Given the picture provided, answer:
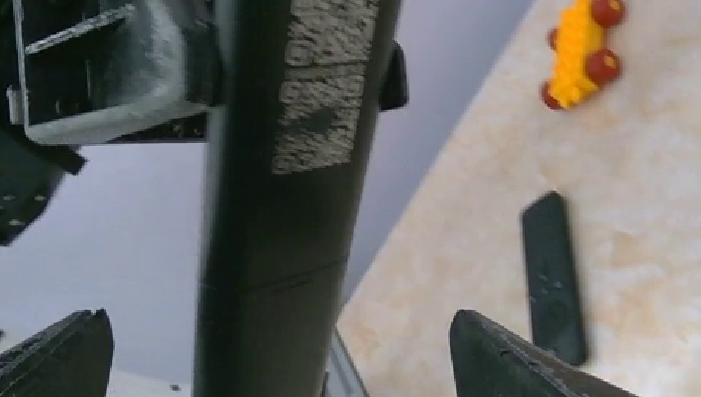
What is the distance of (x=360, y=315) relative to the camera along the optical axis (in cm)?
71.7

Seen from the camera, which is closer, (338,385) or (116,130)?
(116,130)

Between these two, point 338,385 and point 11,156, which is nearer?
point 11,156

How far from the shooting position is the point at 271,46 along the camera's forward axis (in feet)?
0.367

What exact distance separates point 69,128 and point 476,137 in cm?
56.9

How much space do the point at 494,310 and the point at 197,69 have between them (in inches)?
17.73

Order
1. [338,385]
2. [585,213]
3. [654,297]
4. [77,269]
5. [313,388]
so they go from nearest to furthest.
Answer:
[313,388] < [654,297] < [585,213] < [338,385] < [77,269]

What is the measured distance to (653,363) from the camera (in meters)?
0.378

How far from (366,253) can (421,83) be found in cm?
22.0

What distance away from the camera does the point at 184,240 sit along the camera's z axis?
29.61 inches

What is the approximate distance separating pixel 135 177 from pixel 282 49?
65.0cm

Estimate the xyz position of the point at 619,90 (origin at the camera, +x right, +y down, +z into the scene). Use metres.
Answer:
(0.209, -0.084, 0.523)

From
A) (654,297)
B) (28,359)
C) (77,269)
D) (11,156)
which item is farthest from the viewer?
(77,269)

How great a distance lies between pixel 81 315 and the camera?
0.128 metres

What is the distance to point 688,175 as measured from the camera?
0.425 metres

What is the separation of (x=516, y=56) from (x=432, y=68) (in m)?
0.109

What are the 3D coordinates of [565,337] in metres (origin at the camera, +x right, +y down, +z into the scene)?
(0.141, 0.092, 0.429)

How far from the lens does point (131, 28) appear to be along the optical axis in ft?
0.467

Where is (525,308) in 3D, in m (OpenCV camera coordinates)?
(0.132, 0.084, 0.494)

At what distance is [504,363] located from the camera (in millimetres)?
114

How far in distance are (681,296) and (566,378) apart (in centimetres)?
32.6

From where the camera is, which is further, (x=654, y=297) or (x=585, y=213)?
(x=585, y=213)

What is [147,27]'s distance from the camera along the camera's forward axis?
0.132 meters
